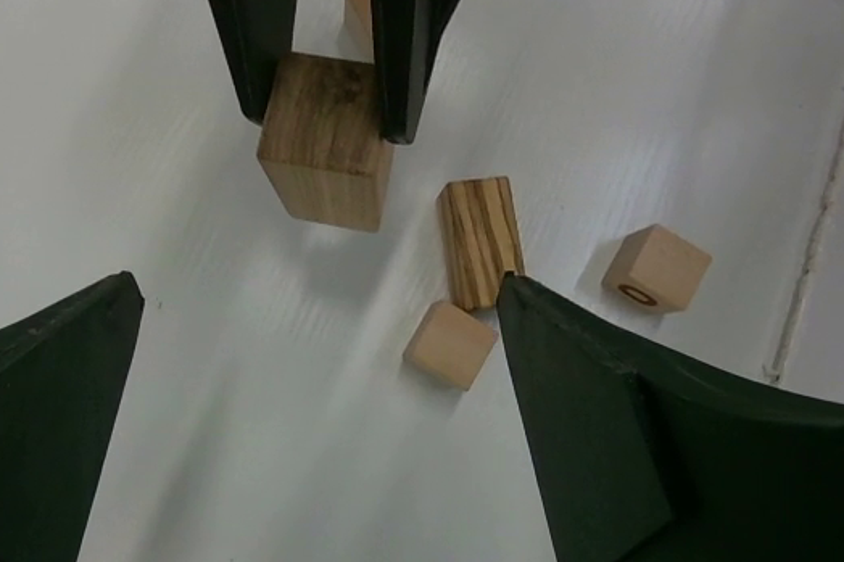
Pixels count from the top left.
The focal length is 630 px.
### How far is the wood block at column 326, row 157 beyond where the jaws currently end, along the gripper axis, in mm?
26 millimeters.

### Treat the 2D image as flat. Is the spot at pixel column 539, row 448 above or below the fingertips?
Below.

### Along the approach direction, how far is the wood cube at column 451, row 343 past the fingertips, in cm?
5.1 centimeters.

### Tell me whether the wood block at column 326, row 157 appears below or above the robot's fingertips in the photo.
Above.

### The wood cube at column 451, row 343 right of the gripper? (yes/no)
Yes.

